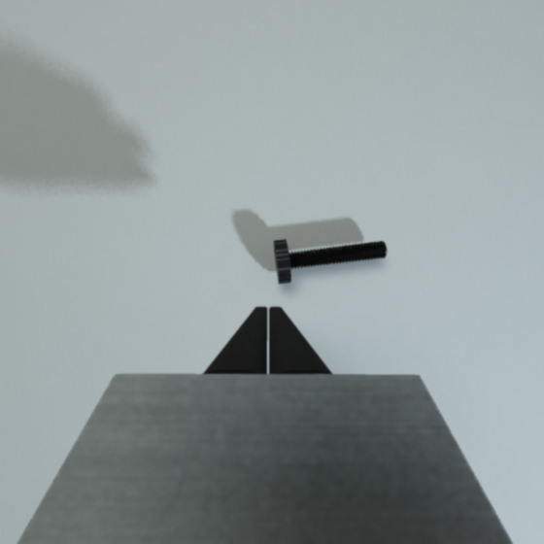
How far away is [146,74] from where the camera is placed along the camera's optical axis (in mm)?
213

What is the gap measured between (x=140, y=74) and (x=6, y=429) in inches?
10.32

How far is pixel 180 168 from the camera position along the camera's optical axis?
0.689ft

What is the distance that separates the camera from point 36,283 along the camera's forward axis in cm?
20.5

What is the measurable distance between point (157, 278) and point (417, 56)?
0.25 m

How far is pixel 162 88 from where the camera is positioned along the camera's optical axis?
0.21 m

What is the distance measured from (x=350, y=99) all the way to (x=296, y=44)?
2.21 inches

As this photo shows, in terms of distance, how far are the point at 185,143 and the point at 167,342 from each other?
0.461 ft

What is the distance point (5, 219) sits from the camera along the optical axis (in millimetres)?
206

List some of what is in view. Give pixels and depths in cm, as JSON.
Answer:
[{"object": "bolt", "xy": [323, 256], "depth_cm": 19.0}]

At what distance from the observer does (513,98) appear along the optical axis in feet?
0.71

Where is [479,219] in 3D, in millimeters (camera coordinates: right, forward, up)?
(149, 213, 38)

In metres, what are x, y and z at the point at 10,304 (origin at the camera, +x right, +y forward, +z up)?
(-0.180, 0.204, -0.022)

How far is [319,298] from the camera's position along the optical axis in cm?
20.8

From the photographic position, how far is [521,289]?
21.1 cm
